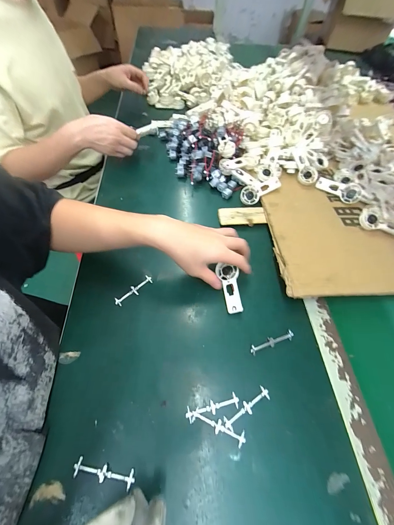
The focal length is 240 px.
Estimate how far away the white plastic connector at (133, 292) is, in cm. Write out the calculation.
Edge pixels: (115, 304), (151, 278)
Physical size ≈ 7.8 cm
Size in the image = sqrt((151 - 115)^2 + (304 - 278)^2) = 44 px
Depth = focal length * physical size / size in the image = 240 * 7.8 / 44 = 42.5 cm
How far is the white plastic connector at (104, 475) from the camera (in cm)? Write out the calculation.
Edge pixels: (73, 465), (135, 481)
Physical size ≈ 7.4 cm
Size in the image = sqrt((135 - 73)^2 + (481 - 465)^2) = 64 px
Depth = focal length * physical size / size in the image = 240 * 7.4 / 64 = 27.8 cm
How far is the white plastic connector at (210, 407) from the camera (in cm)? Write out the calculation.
Edge pixels: (185, 417), (239, 399)
Physical size ≈ 7.5 cm
Size in the image = sqrt((239 - 185)^2 + (417 - 399)^2) = 57 px
Depth = focal length * physical size / size in the image = 240 * 7.5 / 57 = 31.6 cm
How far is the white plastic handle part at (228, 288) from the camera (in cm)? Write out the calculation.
Edge pixels: (225, 263), (236, 313)
Physical size ≈ 8.7 cm
Size in the image = sqrt((236 - 225)^2 + (313 - 263)^2) = 51 px
Depth = focal length * physical size / size in the image = 240 * 8.7 / 51 = 40.9 cm
